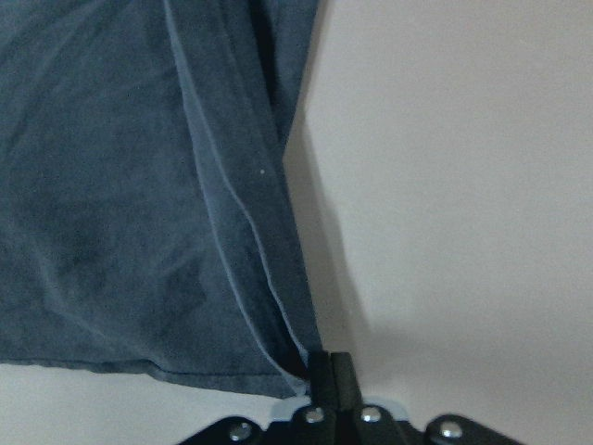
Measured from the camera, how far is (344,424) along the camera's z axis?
113 millimetres

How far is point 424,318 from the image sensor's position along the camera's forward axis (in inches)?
7.17

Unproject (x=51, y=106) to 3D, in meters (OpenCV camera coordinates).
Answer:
(-0.128, -0.060, 0.223)

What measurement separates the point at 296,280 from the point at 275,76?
0.306ft

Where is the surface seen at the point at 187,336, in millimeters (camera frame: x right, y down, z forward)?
(-52, 55, 203)

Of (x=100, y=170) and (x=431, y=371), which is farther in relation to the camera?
(x=100, y=170)

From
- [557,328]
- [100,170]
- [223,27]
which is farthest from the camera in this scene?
[100,170]

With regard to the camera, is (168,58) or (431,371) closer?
(431,371)

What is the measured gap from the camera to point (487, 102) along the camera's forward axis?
173mm

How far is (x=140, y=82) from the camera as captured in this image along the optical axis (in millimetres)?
213

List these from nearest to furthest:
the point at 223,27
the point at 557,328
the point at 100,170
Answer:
the point at 557,328
the point at 223,27
the point at 100,170

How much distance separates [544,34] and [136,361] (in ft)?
0.772

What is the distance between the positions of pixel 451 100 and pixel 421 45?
0.027 m

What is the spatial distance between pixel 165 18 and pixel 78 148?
7.9cm

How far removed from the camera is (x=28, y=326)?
0.229m

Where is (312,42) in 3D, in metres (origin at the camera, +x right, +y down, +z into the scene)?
(0.007, -0.080, 0.192)

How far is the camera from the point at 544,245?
17.0 cm

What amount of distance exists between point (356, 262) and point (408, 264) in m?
0.022

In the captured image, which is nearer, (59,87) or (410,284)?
(410,284)

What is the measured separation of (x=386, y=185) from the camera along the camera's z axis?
7.32 inches

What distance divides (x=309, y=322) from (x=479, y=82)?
12.1 centimetres

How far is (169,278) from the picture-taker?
205 millimetres

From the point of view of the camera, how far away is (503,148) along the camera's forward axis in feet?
0.565
